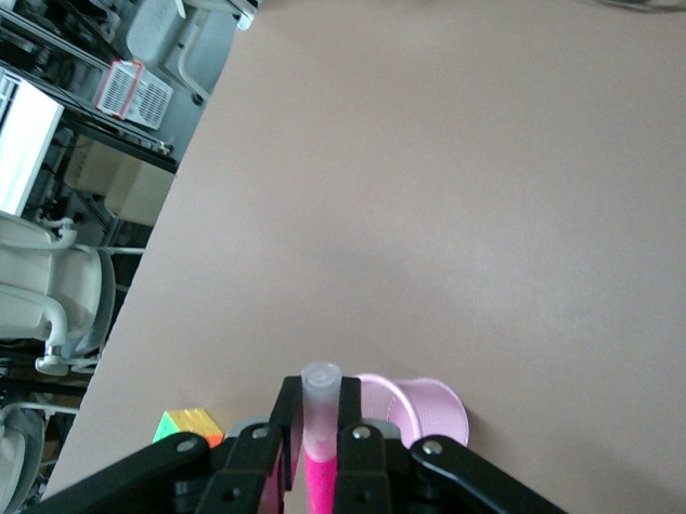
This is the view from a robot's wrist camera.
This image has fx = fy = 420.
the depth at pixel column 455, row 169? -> 427 millimetres
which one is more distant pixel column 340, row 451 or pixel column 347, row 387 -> pixel column 347, row 387
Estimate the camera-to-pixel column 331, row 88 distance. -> 567 millimetres
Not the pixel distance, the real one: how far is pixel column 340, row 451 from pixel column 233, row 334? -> 502 millimetres
